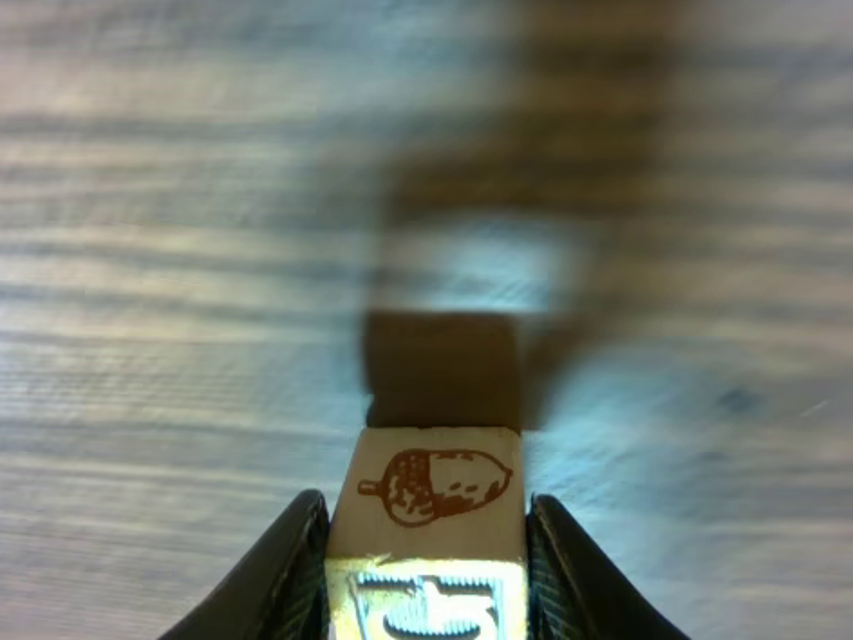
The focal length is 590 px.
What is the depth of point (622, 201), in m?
0.082
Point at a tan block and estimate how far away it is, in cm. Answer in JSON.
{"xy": [425, 541], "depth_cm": 8.4}
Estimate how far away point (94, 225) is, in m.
0.097
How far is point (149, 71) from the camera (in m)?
0.082
